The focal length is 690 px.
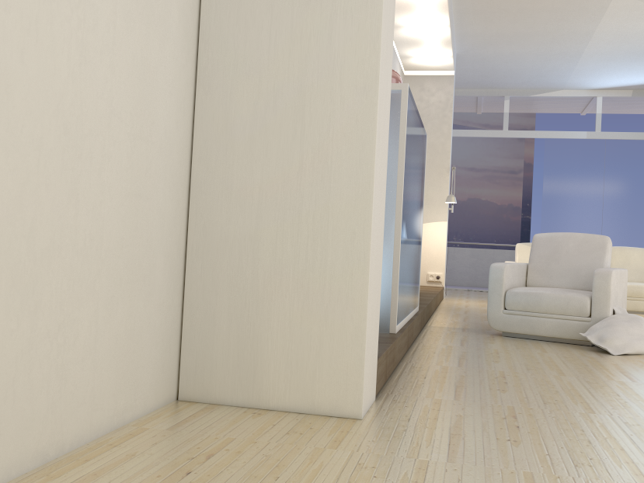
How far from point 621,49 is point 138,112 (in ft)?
29.2

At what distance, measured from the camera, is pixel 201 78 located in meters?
2.67

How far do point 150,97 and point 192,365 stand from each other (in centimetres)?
102

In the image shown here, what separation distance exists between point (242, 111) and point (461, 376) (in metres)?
1.79

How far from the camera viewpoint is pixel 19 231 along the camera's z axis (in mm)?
1695

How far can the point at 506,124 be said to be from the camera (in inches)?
476

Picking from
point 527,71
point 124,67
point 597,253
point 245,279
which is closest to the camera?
point 124,67

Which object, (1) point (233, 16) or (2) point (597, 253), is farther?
(2) point (597, 253)

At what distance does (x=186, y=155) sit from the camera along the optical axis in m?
2.64

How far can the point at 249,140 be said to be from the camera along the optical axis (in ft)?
8.59

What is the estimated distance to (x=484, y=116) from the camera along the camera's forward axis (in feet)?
61.5

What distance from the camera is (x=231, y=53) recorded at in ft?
8.67

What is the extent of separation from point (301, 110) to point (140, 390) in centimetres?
116

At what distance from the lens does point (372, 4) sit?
2530mm

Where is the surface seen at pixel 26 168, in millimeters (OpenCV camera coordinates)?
(-731, -180, 1706)

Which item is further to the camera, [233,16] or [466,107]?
[466,107]

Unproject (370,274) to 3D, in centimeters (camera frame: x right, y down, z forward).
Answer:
(18, 12, 252)

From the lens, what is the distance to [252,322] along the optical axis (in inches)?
102

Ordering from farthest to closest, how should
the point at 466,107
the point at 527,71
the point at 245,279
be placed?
the point at 466,107 > the point at 527,71 > the point at 245,279

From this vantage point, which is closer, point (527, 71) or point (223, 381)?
point (223, 381)

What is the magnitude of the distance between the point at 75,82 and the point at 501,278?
4143 mm

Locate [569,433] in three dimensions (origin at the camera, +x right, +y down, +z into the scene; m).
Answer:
(0.88, 0.68, 2.46)

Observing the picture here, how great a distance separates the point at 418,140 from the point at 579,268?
6.44ft
